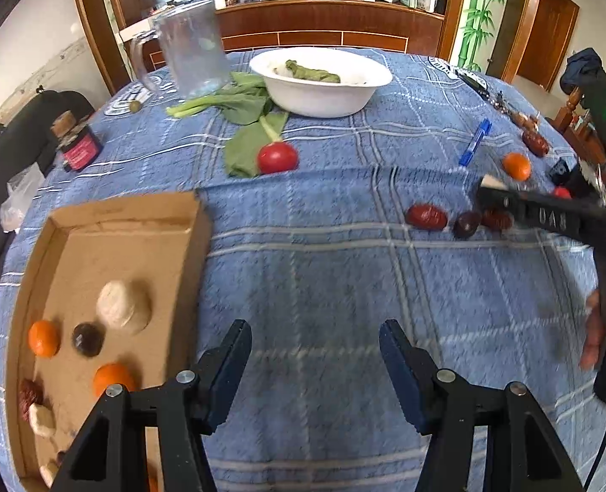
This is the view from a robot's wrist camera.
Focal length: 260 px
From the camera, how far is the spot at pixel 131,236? 19 centimetres
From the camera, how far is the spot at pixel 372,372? 13 centimetres
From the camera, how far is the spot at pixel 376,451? 11 centimetres
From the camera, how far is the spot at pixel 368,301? 16 centimetres
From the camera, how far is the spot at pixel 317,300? 16 centimetres
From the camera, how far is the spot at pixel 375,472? 10 centimetres
